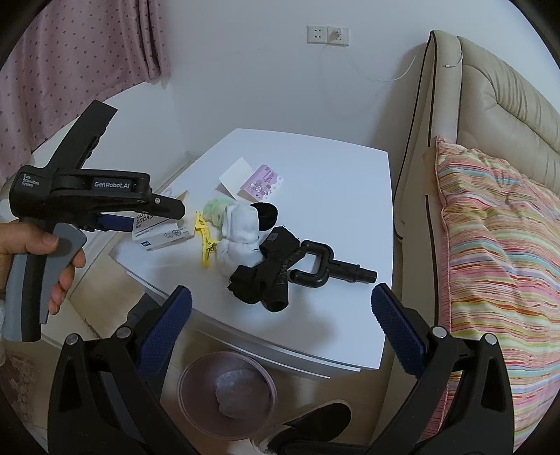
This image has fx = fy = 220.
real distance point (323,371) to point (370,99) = 93.1 cm
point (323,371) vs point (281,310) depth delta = 7.0 cm
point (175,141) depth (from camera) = 117.2 cm
